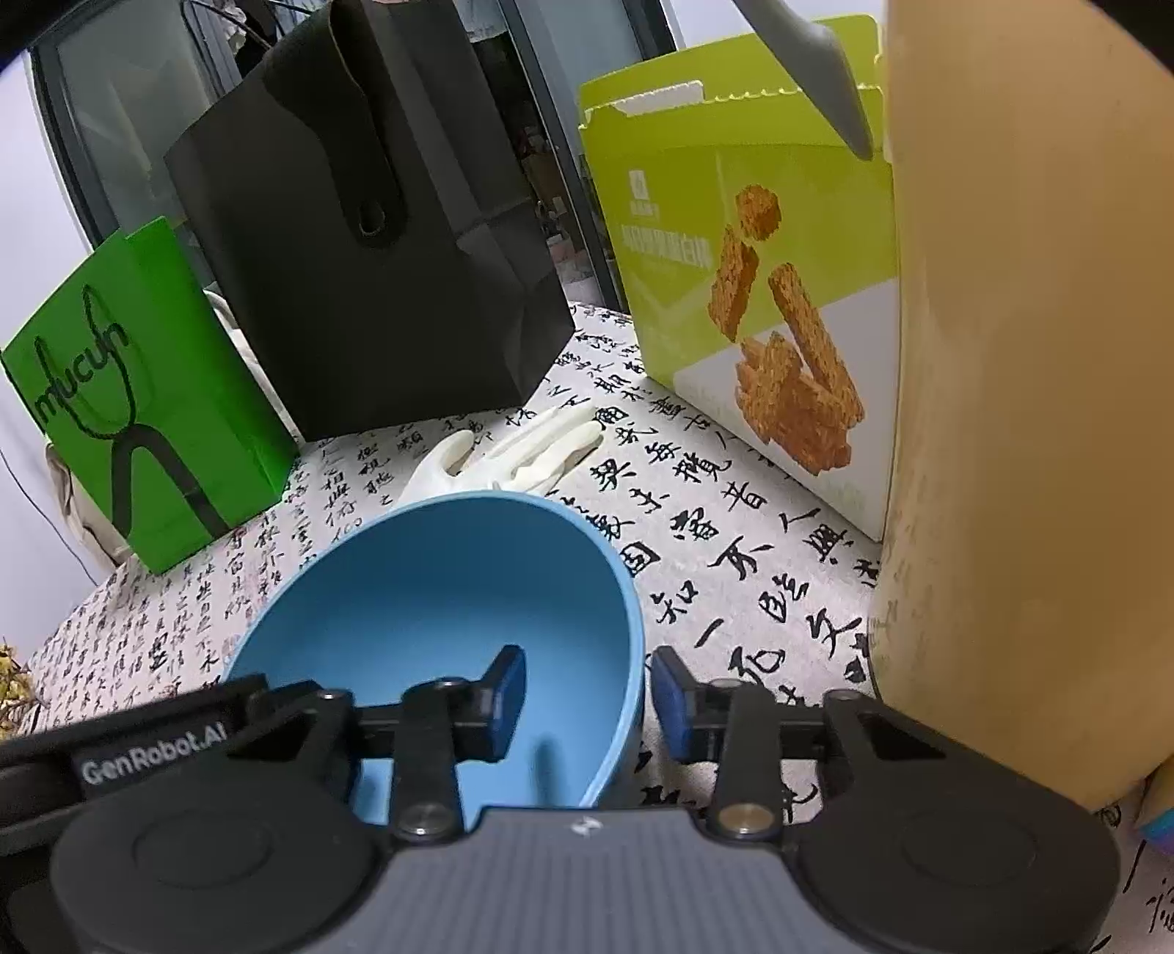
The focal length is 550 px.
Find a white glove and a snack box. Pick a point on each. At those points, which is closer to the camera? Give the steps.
White glove: pixel (514, 452), depth ≈ 31.7 cm
Snack box: pixel (742, 257), depth ≈ 19.8 cm
Depths: 19.8 < 31.7
Answer: snack box
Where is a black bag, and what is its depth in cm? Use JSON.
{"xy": [382, 243], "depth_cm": 31.2}
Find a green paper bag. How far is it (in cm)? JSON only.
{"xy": [155, 412], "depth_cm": 32.5}
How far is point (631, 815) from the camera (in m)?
0.057
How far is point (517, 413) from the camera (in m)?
0.383
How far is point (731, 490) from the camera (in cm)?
26.2
